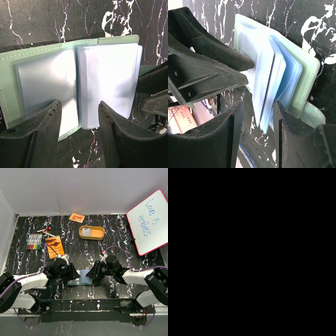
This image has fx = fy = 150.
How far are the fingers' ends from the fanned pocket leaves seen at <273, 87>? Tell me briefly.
The fingertips are 23 millimeters from the fanned pocket leaves seen at <273, 87>.
